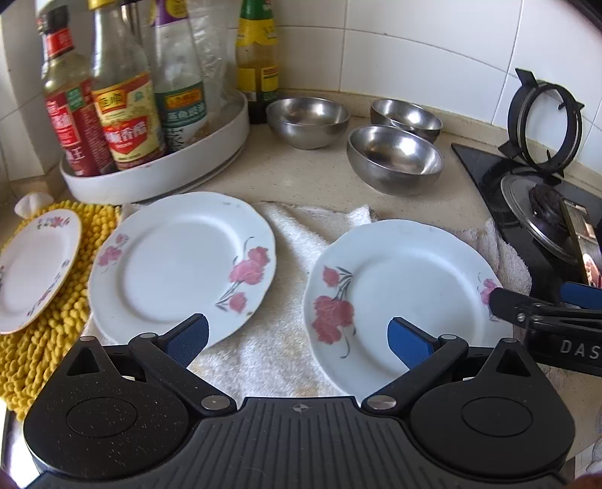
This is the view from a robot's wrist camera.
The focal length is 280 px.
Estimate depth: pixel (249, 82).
374 mm.

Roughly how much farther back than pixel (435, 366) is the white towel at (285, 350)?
119 mm.

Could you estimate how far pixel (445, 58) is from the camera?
362 mm.

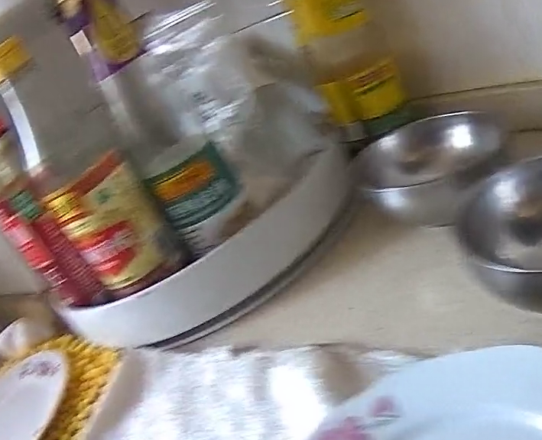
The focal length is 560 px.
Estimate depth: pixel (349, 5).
451 mm.

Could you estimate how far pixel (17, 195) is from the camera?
402 mm.

